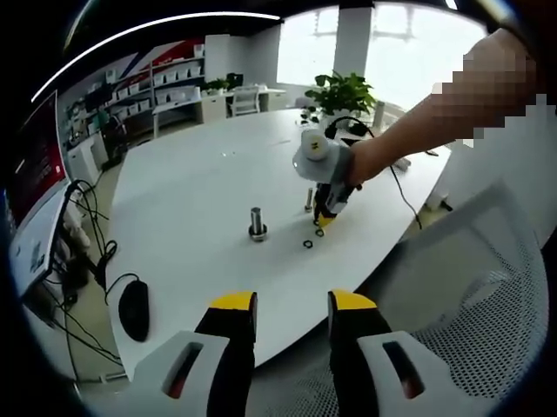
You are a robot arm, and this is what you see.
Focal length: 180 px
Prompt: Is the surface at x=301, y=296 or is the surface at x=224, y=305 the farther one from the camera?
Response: surface at x=301, y=296

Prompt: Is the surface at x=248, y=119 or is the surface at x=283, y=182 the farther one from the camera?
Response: surface at x=248, y=119

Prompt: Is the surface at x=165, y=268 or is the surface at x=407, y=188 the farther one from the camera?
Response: surface at x=407, y=188

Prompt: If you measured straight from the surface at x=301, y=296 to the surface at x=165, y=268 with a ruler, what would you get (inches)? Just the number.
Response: 10.2

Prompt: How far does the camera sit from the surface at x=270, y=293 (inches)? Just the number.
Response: 10.8

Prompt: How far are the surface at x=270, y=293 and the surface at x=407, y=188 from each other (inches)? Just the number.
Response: 22.4

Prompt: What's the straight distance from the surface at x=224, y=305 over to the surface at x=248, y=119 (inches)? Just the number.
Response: 46.8

